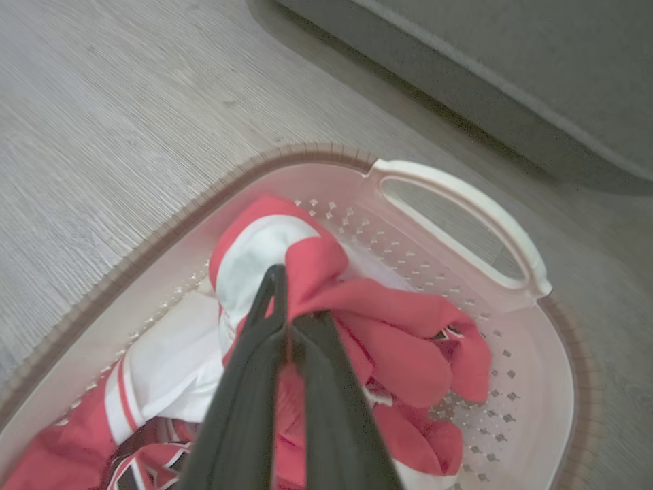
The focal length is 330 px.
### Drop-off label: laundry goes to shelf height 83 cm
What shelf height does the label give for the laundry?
83 cm

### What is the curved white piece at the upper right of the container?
It is a handle of the plastic basket.

### How much more distant from the viewpoint is the spot at pixel (435, 32) than the point at (137, 470) (millimeters)?
106mm

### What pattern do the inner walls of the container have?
They are covered with rows of small perforated holes.

### From the camera, how far is the spot at pixel (505, 313) (millimeters)?
207mm

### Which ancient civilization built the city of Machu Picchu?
The Inca civilization built Machu Picchu in the 15th century.

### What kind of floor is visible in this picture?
It is a greyish floor with a wood-grain look.

